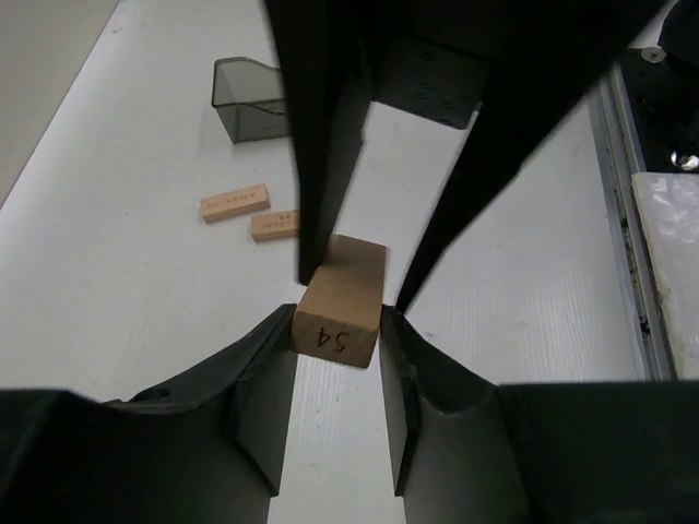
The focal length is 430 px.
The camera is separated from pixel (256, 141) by 53cm.
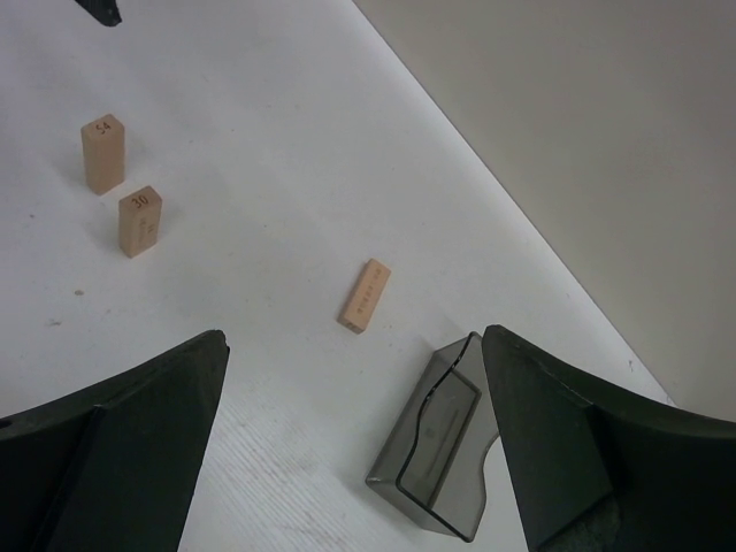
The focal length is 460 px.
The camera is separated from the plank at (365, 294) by 44cm.
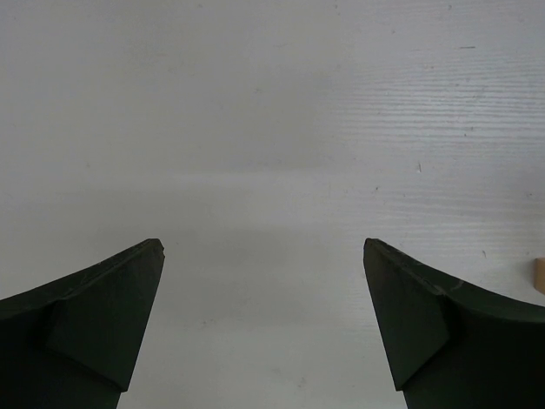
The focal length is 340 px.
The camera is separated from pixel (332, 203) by 26cm.
